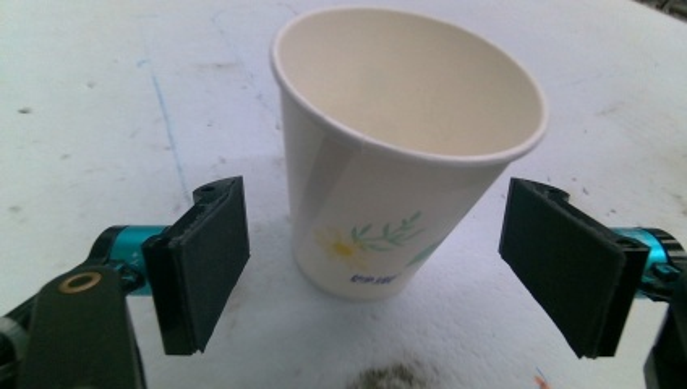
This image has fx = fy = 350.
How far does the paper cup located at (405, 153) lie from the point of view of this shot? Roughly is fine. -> From the viewpoint of this photo, the paper cup located at (405, 153) is 7 centimeters away.
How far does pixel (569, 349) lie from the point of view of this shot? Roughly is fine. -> From the viewpoint of this photo, pixel (569, 349) is 13 centimeters away.
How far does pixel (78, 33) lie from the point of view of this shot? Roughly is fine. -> From the viewpoint of this photo, pixel (78, 33) is 23 centimeters away.
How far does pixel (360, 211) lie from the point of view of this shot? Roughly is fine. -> From the viewpoint of this photo, pixel (360, 211) is 9 centimeters away.
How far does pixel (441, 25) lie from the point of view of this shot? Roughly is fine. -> From the viewpoint of this photo, pixel (441, 25) is 11 centimeters away.
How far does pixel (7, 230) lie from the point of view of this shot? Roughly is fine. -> From the viewpoint of this photo, pixel (7, 230) is 13 centimeters away.
